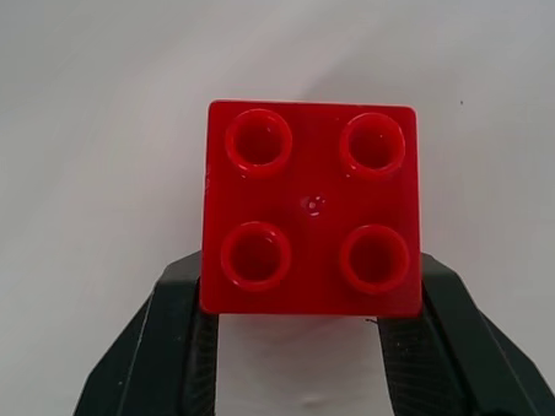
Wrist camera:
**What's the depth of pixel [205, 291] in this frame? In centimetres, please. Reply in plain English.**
Pixel [205, 291] appears at a camera distance of 7 centimetres.

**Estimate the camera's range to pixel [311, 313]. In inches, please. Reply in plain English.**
Pixel [311, 313] appears at a camera distance of 3 inches.

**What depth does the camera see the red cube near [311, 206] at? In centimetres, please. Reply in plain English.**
From the viewpoint of this photo, the red cube near [311, 206] is 7 centimetres away.

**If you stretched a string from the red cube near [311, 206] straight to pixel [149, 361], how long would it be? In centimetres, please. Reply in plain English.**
The 3D distance between the red cube near [311, 206] and pixel [149, 361] comes to 3 centimetres.

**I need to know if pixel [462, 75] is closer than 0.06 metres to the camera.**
No.

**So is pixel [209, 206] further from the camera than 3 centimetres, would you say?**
Yes.

